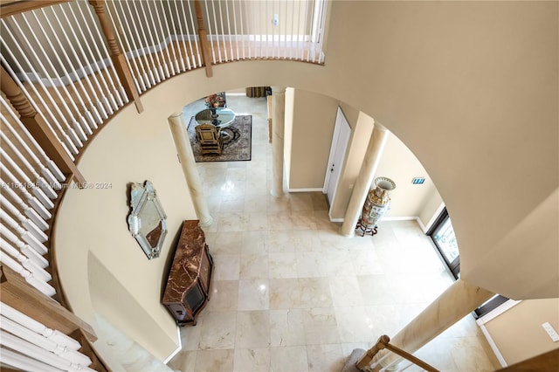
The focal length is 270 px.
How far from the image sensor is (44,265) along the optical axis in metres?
1.55

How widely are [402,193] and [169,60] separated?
5.01 m

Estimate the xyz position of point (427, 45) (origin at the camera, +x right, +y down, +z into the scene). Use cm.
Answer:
(139, -131, 250)

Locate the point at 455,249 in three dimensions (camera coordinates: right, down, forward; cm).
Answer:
(348, 125, 527)

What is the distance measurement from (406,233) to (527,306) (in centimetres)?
242

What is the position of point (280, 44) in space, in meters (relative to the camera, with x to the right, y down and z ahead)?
(0.02, -2.27, 4.29)

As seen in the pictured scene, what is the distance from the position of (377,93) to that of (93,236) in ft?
11.2

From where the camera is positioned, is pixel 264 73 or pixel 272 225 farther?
pixel 272 225

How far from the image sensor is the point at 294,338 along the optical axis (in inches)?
173

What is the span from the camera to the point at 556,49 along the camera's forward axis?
4.84 ft

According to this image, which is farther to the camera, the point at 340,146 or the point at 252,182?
the point at 252,182

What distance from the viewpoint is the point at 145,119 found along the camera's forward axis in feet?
10.7

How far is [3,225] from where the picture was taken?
4.34 ft

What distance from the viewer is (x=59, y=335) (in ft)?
4.49

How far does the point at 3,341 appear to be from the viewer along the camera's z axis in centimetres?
105

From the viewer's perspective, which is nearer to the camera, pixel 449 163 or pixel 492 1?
pixel 492 1

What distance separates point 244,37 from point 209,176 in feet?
13.1

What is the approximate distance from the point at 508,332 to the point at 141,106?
6037mm

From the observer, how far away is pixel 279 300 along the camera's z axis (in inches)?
191

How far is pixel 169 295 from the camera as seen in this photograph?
12.4ft

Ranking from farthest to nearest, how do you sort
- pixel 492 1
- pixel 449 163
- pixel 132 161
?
pixel 132 161, pixel 449 163, pixel 492 1

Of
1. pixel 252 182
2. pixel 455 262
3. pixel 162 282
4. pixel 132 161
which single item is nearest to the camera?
pixel 132 161

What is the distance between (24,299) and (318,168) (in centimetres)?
583
